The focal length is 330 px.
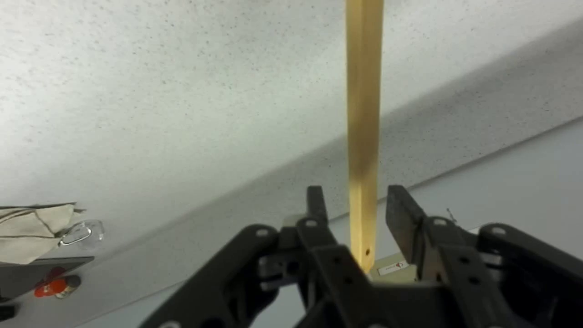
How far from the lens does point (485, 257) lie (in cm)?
11.5

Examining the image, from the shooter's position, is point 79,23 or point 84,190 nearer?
point 79,23

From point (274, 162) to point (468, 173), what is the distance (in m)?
0.262

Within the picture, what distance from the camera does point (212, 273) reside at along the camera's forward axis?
99 millimetres

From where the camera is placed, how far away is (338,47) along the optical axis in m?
0.301

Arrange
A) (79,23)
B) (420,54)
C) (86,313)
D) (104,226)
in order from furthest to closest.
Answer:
(86,313)
(104,226)
(420,54)
(79,23)

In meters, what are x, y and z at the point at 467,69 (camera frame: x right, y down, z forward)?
(0.214, -0.116, 0.409)

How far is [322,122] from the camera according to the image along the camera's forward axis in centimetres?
42.0

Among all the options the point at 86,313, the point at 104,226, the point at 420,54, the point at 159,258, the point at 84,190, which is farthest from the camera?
the point at 86,313

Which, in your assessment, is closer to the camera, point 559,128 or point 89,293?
point 559,128

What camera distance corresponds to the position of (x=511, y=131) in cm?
41.5

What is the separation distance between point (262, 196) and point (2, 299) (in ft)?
2.048

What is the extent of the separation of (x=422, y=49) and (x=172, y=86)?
9.72 inches

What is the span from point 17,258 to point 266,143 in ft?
1.244

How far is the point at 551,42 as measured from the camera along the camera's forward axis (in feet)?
1.320

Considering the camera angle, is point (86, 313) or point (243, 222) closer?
point (243, 222)

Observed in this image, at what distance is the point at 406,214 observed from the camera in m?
0.144

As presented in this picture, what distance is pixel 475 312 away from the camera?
0.245 feet

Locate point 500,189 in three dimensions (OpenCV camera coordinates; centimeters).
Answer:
(25.9, 3.1, 41.5)

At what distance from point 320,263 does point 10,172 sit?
0.349 metres

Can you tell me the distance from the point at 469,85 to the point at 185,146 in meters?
0.365

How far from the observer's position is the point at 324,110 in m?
0.393

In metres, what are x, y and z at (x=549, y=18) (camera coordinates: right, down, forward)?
(0.279, -0.158, 0.362)
